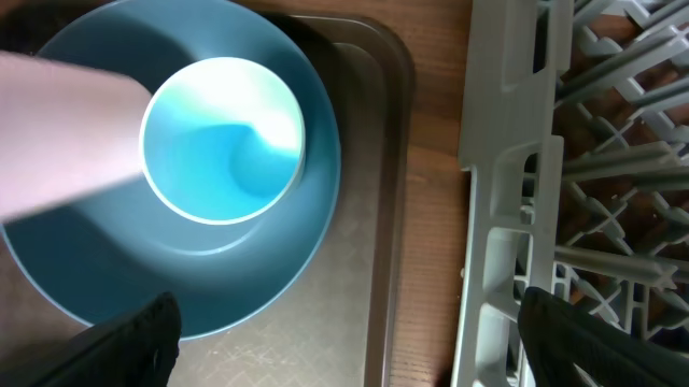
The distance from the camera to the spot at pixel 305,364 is 236 mm.
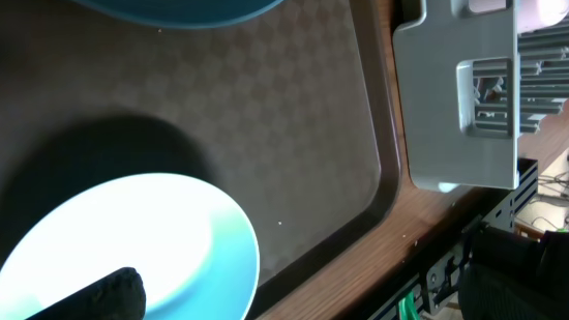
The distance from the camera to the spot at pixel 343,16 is 263 mm.
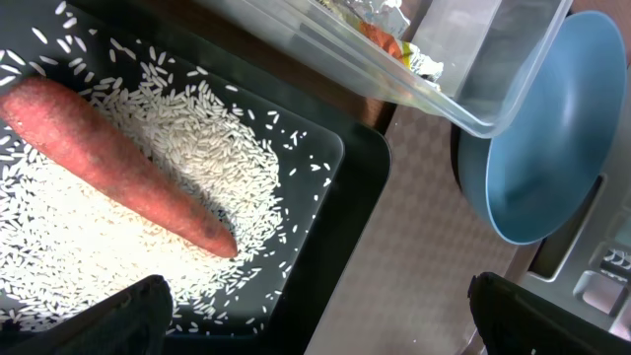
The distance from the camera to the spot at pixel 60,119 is 127 mm.
